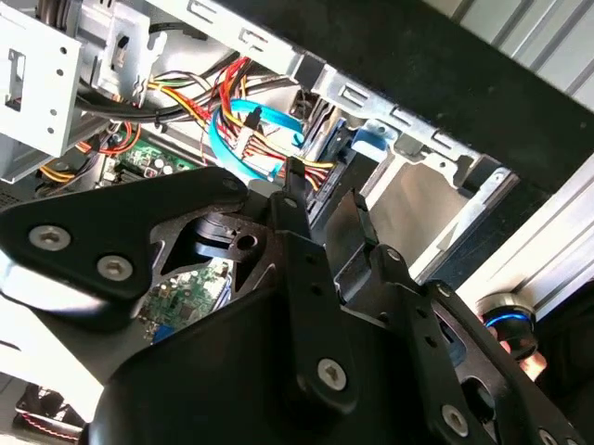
**Can you tell if the spot at (90,359) is more than 3.1cm away from the camera?**
Yes

**Judging from the image, how far is the spot at (185,111) from the spot at (191,69), in cm?**
5.2cm

**how far away is the spot at (191,69) from the camera in this shot
Report lengths in cm.**
30.8cm

**how far away is the spot at (462,198) from the spot at (582,344)
Report lengths in cm.**
66.3cm

**How much distance separates the camera from the spot at (300,373), in cm?**
6.2cm

**What's the straight distance from the spot at (84,317) over to the spot at (300,373), in cm?**
4.0cm

**What distance is the spot at (582,344) from the camera at, in cm?**
64.7cm

**Camera-to-spot at (185,111) range, in cm?**
28.0cm

